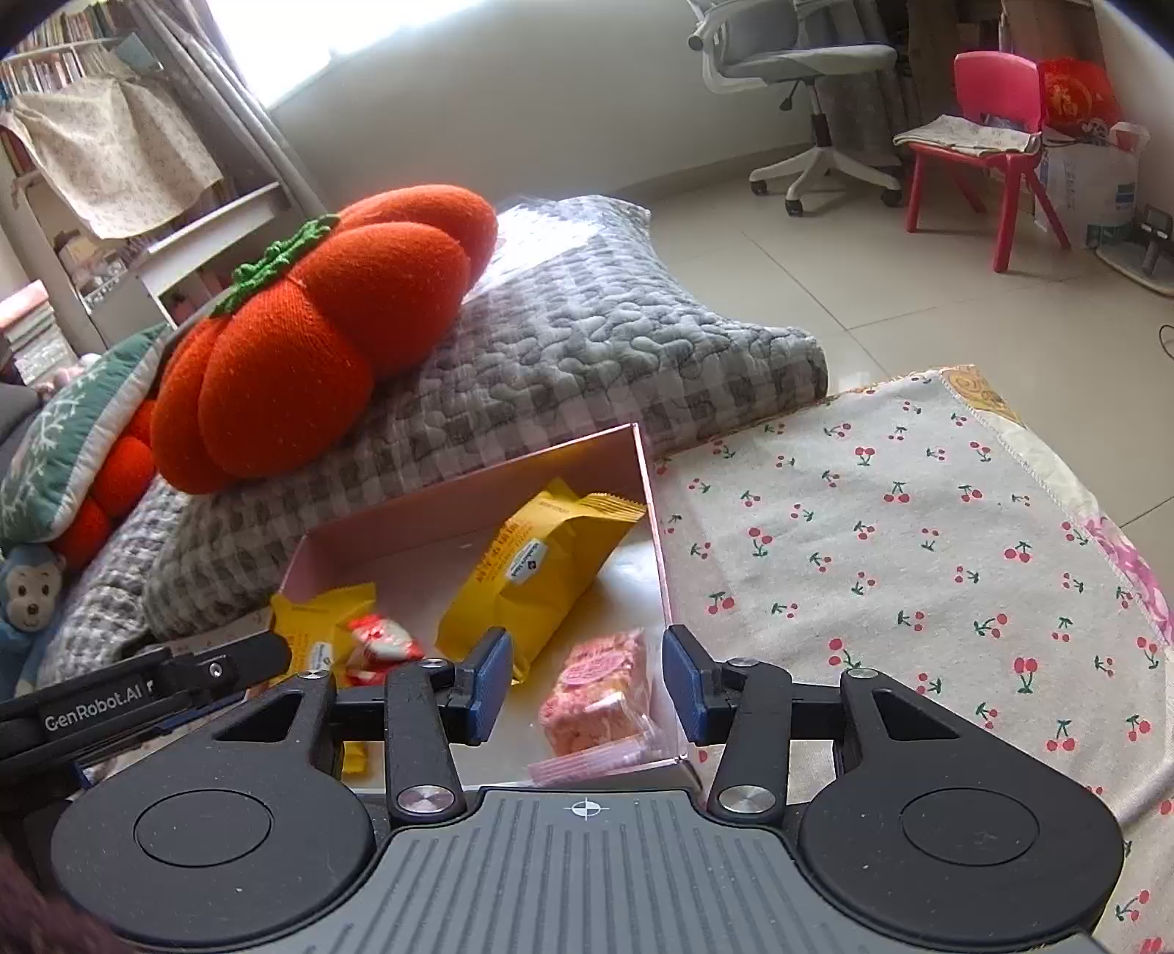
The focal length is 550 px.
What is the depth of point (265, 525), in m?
0.381
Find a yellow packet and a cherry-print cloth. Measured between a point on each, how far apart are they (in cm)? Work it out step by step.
Yellow packet: at (552, 548), depth ≈ 26.6 cm
Cherry-print cloth: at (899, 528), depth ≈ 25.0 cm
Difference in the image plane ≈ 17.8 cm
Depth difference = 26.6 - 25.0 = 1.6 cm
Total distance = sqrt(difference in the image plane^2 + depth difference^2) = sqrt(17.8^2 + 1.6^2) = 17.9 cm
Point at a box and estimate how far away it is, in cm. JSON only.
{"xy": [417, 544], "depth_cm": 36.8}
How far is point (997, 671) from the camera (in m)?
0.181
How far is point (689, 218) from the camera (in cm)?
160.6
